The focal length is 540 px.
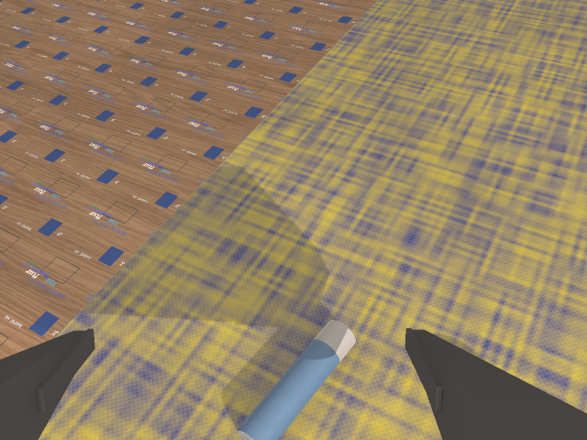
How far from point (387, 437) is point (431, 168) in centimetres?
11.7

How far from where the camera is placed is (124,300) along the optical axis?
19.2 centimetres

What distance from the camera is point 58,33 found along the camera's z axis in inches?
68.46

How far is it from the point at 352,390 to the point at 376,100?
0.494 ft

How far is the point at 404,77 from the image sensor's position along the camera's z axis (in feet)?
0.902

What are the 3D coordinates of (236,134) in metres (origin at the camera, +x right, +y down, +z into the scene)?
(-0.140, -0.209, 1.311)

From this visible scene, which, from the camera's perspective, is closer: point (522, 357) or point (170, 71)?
point (522, 357)

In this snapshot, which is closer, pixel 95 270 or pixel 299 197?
pixel 299 197

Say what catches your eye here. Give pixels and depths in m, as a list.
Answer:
- battery [298,384]: 0.154 m

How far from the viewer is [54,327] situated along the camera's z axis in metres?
0.964

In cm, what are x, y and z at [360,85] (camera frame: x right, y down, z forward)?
(3.4, -6.8, 27.3)

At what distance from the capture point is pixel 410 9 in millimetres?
324

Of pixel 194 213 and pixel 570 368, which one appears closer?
pixel 570 368

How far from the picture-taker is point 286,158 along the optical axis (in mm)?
238

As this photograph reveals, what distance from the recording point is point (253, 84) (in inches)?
57.24

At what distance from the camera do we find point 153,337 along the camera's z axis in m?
0.180

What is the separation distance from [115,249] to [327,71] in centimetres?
89.3

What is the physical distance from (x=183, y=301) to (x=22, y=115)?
1.448m
